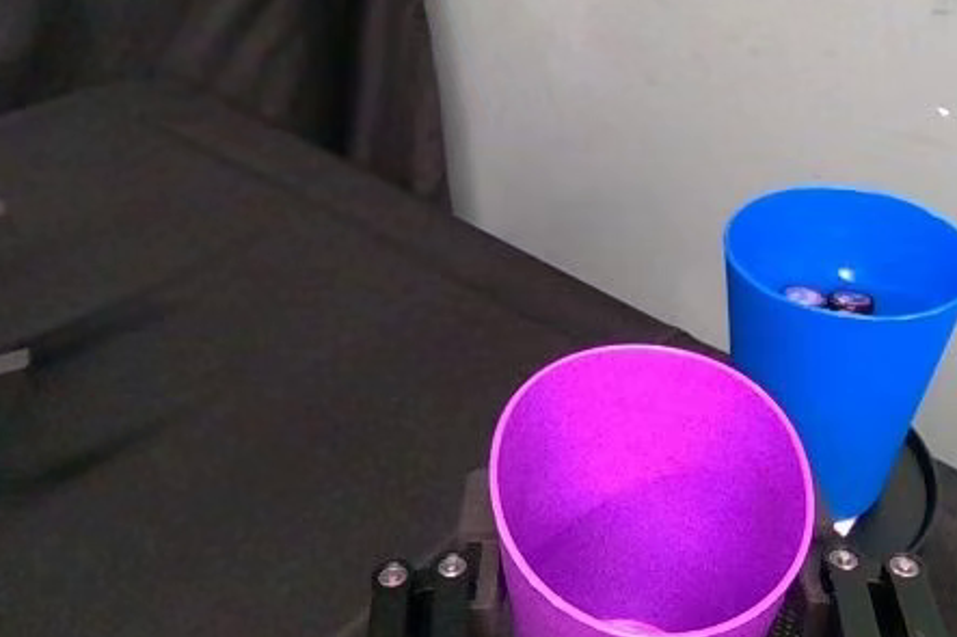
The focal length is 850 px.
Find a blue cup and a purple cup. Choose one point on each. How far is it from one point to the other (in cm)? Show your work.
Blue cup: at (850, 376), depth ≈ 20.3 cm
Purple cup: at (677, 441), depth ≈ 16.6 cm
Offset in the image plane ≈ 4.6 cm
Depth offset = 20.3 − 16.6 = 3.7 cm
Distance = √(offset in the image plane² + depth offset²) = √(4.6² + 3.7²) = 5.9 cm
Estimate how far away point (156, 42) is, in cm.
76.4
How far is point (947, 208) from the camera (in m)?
0.619
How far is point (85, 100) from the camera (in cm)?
72.7
